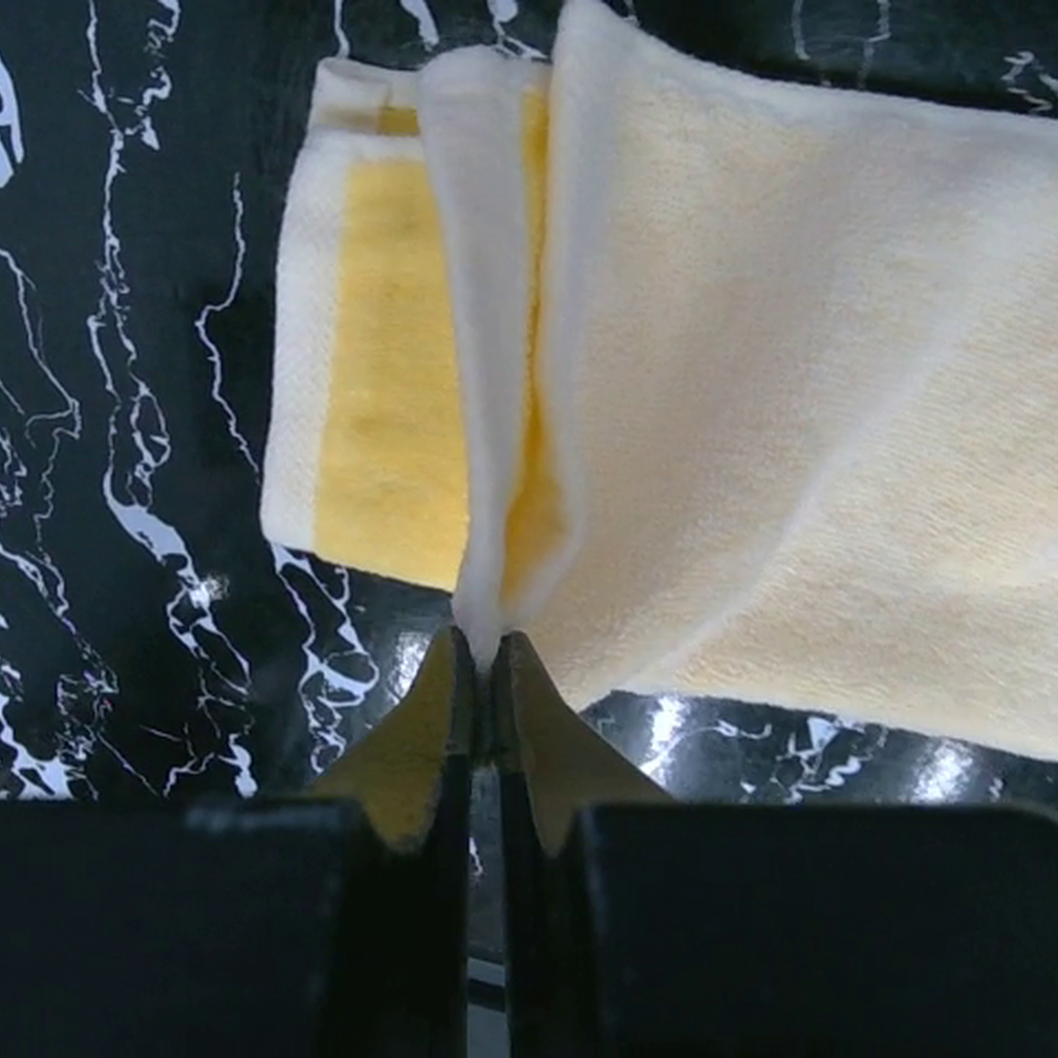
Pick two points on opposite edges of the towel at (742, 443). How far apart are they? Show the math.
True size ≈ 13.9 cm
Opposite edges: (712, 693), (785, 85)
Size in the image = √((785 − 712)² + (693 − 85)²) = 612 px
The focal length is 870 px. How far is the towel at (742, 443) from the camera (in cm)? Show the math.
Depth = focal length × true size / size in the image = 870 × 13.9 / 612 = 19.8 cm
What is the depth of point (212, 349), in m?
0.234
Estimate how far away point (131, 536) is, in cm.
27.6
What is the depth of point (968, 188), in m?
0.168
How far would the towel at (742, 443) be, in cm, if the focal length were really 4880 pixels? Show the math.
Depth = focal length × true size / size in the image = 4880 × 13.9 / 612 = 110.8 cm
